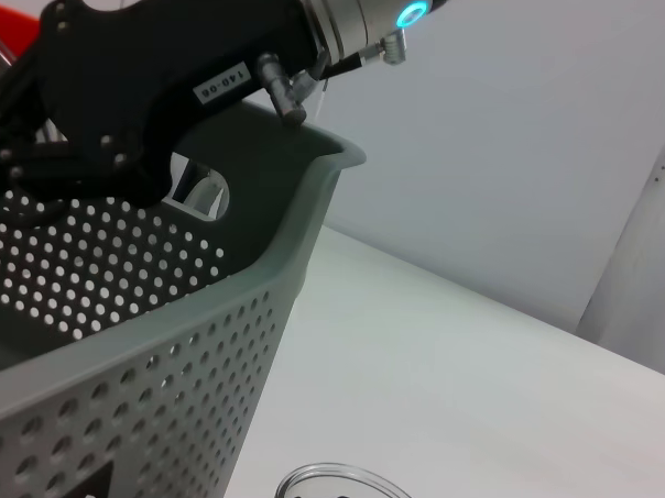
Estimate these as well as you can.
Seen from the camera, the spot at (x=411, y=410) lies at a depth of forty-nine centimetres.
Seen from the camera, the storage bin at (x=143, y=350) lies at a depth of fifteen centimetres.
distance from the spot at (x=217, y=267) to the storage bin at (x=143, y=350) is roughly eighteen centimetres
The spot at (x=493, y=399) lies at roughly fifty-five centimetres from the camera.
